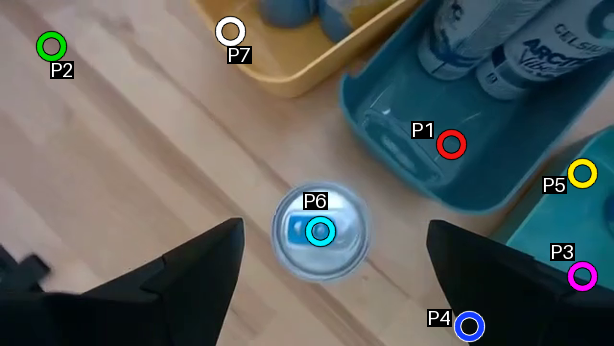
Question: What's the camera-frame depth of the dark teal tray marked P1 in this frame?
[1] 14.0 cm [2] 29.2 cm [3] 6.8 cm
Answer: [2] 29.2 cm

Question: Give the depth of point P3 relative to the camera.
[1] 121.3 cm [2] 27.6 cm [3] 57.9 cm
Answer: [2] 27.6 cm

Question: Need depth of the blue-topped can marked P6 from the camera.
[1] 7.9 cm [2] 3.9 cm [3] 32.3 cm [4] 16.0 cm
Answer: [4] 16.0 cm

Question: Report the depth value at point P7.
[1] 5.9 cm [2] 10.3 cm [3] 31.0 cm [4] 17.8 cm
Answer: [3] 31.0 cm

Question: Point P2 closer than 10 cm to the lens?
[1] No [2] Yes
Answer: [1] No

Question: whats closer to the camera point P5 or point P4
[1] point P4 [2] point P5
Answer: [1] point P4

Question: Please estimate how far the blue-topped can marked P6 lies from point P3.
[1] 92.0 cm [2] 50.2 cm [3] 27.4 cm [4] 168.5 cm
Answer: [3] 27.4 cm

